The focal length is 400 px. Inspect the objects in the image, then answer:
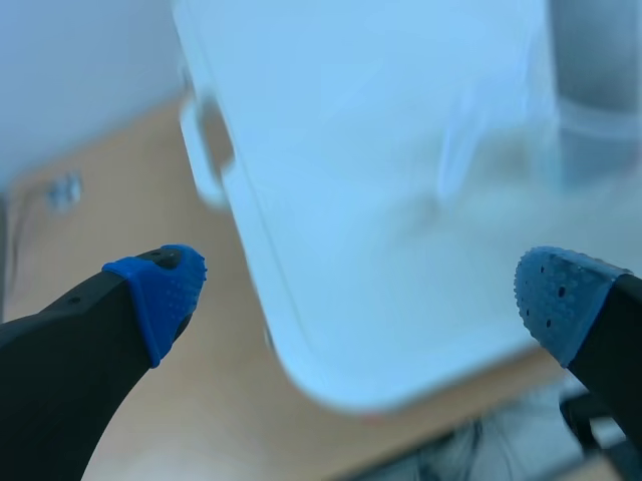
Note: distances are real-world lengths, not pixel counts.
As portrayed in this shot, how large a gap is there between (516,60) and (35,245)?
0.754 meters

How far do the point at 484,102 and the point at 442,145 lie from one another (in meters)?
0.053

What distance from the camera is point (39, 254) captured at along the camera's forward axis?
65.6cm

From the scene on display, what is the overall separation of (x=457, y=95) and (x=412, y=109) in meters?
0.038

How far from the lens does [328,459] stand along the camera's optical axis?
420 mm

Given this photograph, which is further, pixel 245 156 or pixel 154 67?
pixel 154 67

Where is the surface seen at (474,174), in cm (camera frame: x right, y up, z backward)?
(10.8, 5.3, -28.2)

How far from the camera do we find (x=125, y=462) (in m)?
0.468

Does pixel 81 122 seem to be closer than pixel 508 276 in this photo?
No

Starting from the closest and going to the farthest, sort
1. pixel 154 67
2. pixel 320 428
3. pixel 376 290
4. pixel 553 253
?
pixel 553 253 < pixel 376 290 < pixel 320 428 < pixel 154 67

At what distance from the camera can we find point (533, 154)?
10.94 inches

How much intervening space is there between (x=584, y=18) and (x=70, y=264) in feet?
2.318

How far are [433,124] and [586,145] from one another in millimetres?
106

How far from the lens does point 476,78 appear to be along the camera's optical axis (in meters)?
0.322

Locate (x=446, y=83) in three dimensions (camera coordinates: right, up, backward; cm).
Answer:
(10.2, 13.7, -32.7)

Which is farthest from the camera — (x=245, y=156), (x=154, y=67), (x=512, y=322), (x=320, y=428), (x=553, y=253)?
(x=154, y=67)

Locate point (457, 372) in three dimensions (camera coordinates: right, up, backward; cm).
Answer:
(7.7, -7.2, -22.7)

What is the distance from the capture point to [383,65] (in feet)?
1.161

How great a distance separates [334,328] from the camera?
9.93 inches

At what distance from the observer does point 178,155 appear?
680 mm

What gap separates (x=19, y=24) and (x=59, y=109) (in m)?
0.144

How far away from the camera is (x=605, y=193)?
253 millimetres

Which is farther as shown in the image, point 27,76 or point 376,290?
point 27,76
